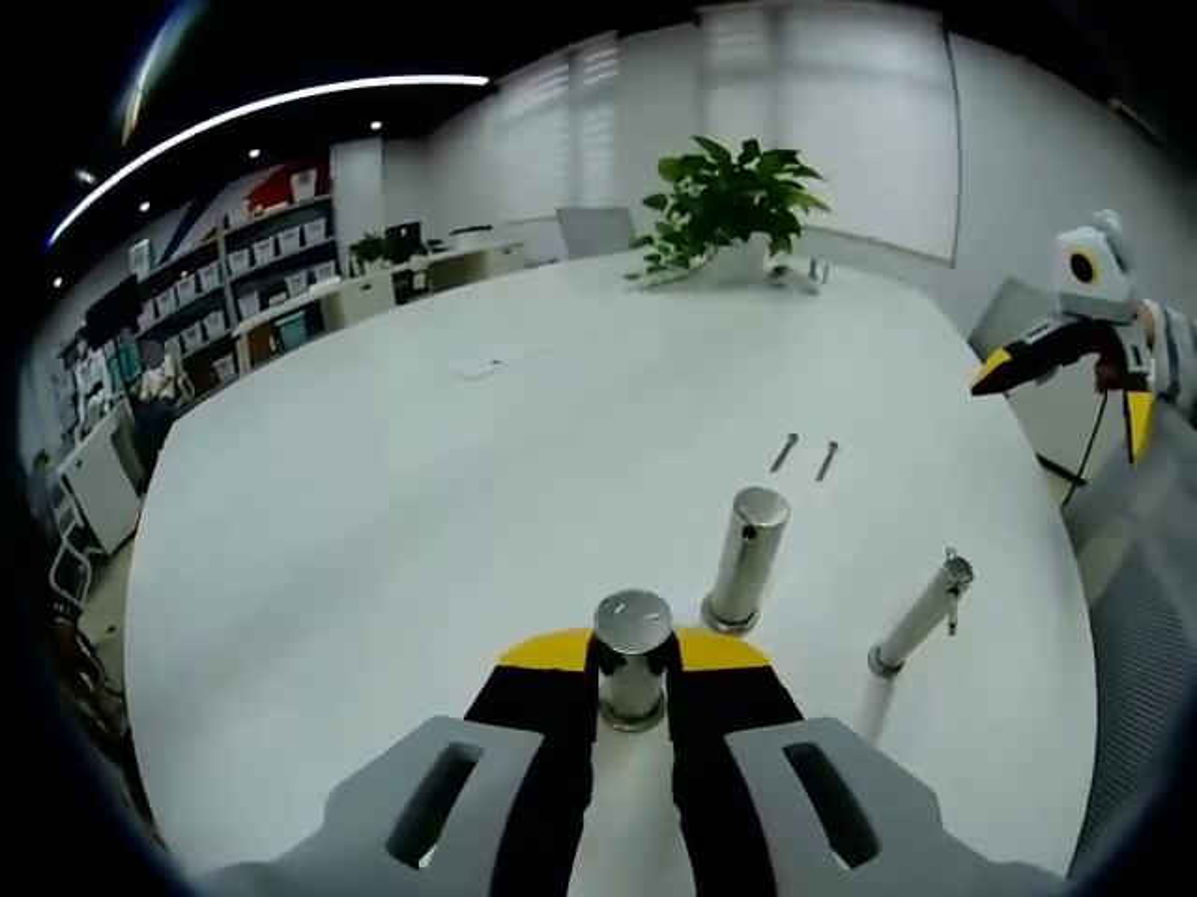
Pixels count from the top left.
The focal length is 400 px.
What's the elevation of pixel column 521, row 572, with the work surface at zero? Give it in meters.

Around 0.000 m.

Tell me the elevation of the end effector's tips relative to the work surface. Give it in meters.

Around 0.037 m.

